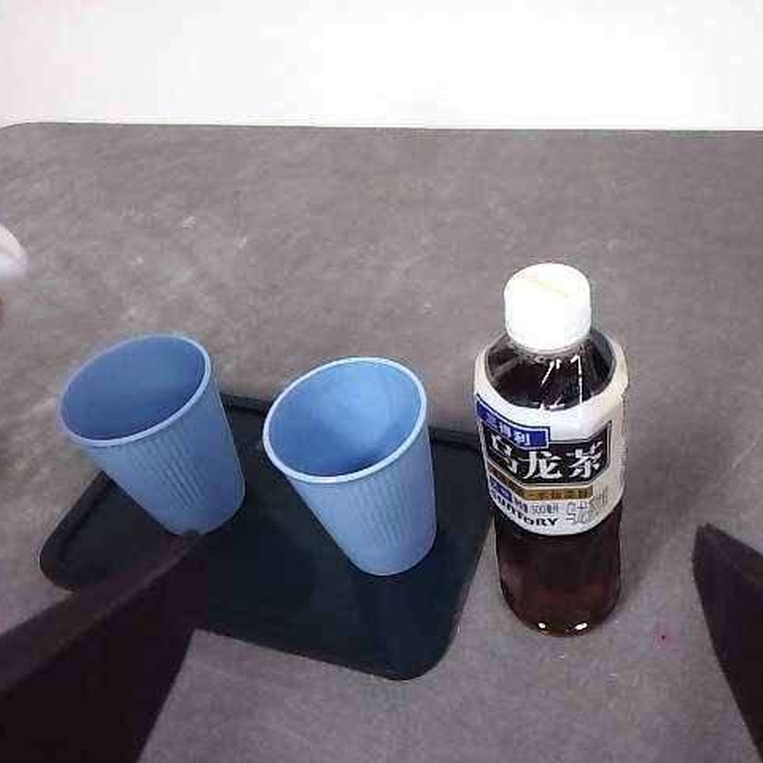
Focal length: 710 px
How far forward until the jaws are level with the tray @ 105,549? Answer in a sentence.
Along the gripper's pointing direction, the tray @ 105,549 lies ahead of the fingertips by 0.276 metres.

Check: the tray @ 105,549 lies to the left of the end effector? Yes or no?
Yes

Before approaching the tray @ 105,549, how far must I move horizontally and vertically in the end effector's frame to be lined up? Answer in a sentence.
To center the tray @ 105,549 on the tool axis, the gripper moves 0.215 metres to the left and 0.189 metres down.

